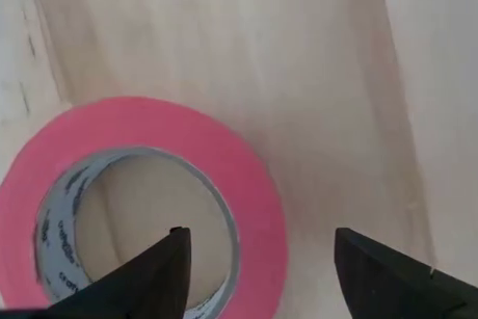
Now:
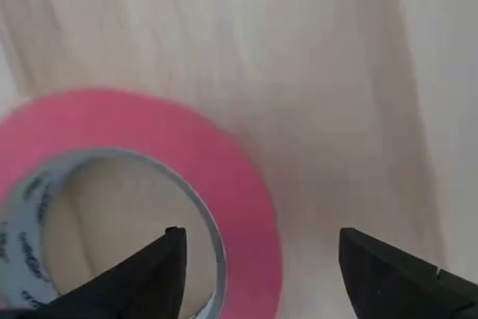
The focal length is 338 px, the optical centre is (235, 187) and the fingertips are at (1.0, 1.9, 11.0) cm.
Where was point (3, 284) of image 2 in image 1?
[45, 265]
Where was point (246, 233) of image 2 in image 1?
[258, 222]
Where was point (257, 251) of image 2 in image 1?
[267, 239]
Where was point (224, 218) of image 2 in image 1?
[239, 209]
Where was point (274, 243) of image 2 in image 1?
[282, 233]
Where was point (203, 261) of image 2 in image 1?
[218, 245]
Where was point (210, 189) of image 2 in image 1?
[227, 184]
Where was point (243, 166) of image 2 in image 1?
[256, 164]
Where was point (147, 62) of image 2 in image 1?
[171, 73]
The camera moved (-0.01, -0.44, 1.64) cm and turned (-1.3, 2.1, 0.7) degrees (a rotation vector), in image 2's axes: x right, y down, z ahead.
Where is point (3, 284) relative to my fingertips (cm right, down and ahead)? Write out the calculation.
Same point in image 1: (45, 265)
Lens distortion: small
Without the rotation = (45, 265) rotated by (1.3, -2.1, -0.7) degrees = (30, 261)
Parallax in x = 30 − 3 = 27 px
Pixels from centre = 30 − 235 = -205 px
Depth = (focal length × move right − pixels from centre × move ahead) ÷ parallax = (338 × (-0.01) − (-205) × 1.64) ÷ 27 = (-3.38 − (-336.2)) ÷ 27 = 332.82 ÷ 27 = 12.3 cm
Right of the camera ≈ -8.6 cm
Down from the camera ≈ 3.6 cm
Offset = (right, down, depth) − fingertips = (-8.6, 3.6, 12.3) − (1.0, 1.9, 11.0) = (-9.6, 1.7, 1.3) cm
Would closing now pinch that exact spot? no
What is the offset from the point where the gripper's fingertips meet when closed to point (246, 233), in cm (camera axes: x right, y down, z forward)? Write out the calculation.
Same point in image 1: (258, 222)
Lens distortion: small
Without the rotation = (258, 222) rotated by (1.3, -2.1, -0.7) degrees = (246, 214)
Parallax in y = 214 − 233 = -19 px
Pixels from centre = 214 − 187 = 27 px
Depth = (focal length × move down − pixels from centre × move ahead) ÷ parallax = (338 × (-0.44) − 27 × 1.64) ÷ (-19) = (-148.72 − 44.28) ÷ (-19) = -193 ÷ (-19) = 10.2 cm
Right of the camera = (x − centre x) × depth ÷ focal length = (246 − 235) × 10.2 ÷ 338 = 0.3 cm
Down from the camera = (y − centre y) × depth ÷ focal length = (233 − 187) × 10.2 ÷ 338 = 1.4 cm
Offset = (right, down, depth) − fingertips = (0.3, 1.4, 10.2) − (1.0, 1.9, 11.0) = (-0.7, -0.5, -0.8) cm
Would closing now pinch that exact spot? yes
